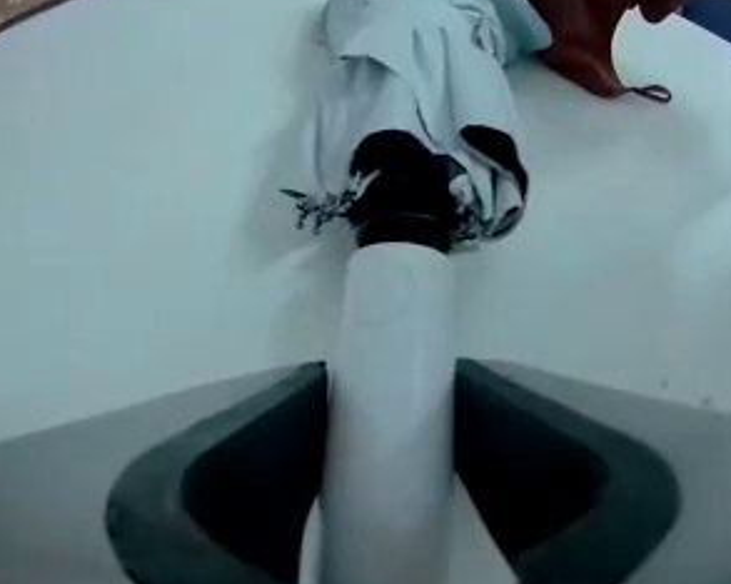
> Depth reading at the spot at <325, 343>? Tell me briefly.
Seen from the camera, the spot at <325, 343> lies at a depth of 13.2 centimeters.
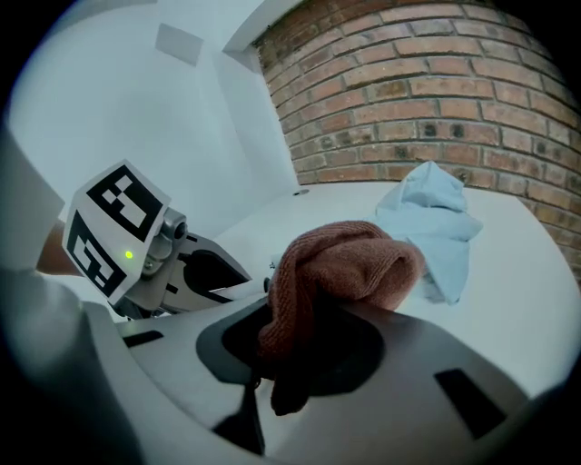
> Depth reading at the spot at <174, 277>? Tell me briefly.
Seen from the camera, the spot at <174, 277> lies at a depth of 10.1 centimeters.
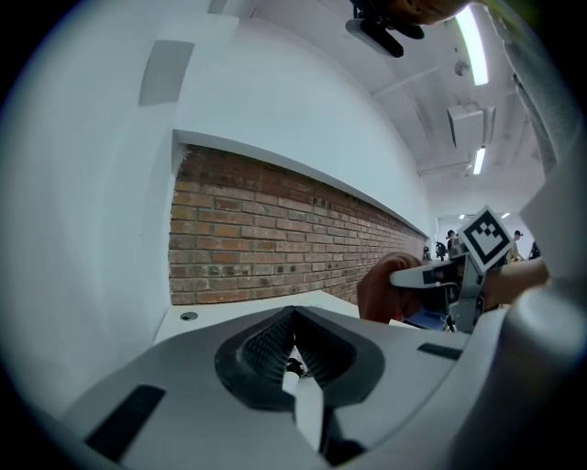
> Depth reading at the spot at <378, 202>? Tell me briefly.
Seen from the camera, the spot at <378, 202> lies at a depth of 107.4 centimeters.
